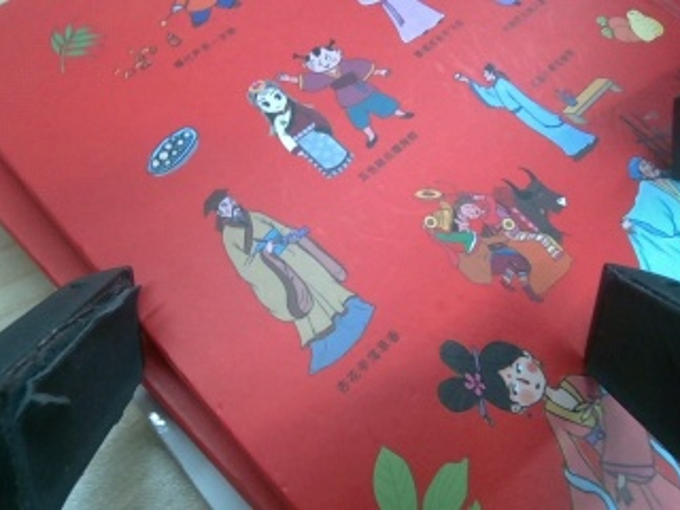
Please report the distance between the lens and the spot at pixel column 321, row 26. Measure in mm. 119 mm
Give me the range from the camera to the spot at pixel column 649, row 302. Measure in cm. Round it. 7 cm
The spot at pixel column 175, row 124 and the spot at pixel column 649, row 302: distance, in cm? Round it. 10 cm
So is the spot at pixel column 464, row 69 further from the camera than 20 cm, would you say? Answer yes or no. No
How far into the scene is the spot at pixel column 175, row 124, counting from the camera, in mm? 100 mm
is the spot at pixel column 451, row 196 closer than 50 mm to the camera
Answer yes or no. No
